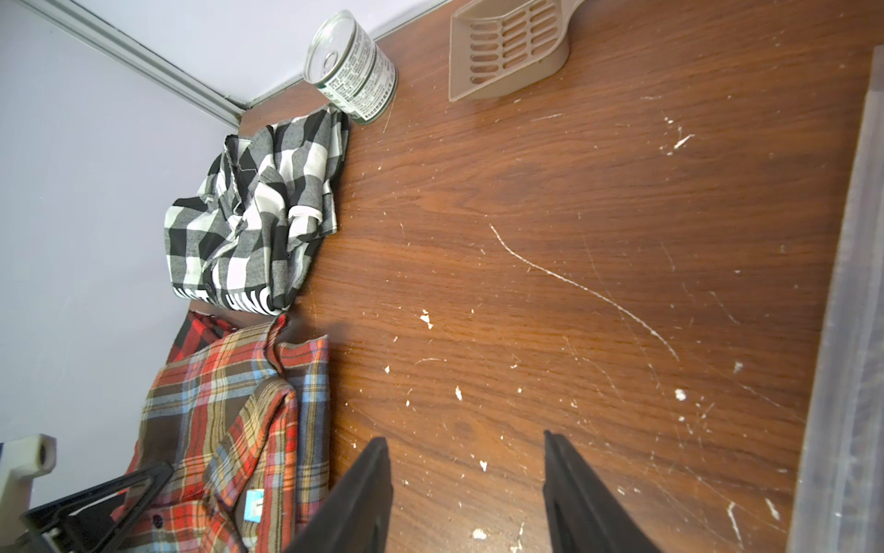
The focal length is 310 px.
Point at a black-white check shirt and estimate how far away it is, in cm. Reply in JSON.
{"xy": [248, 216], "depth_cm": 40.7}
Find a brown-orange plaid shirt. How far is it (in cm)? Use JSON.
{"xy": [216, 406], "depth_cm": 32.0}
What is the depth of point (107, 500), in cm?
28.5
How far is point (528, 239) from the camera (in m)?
0.235
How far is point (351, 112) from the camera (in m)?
0.373
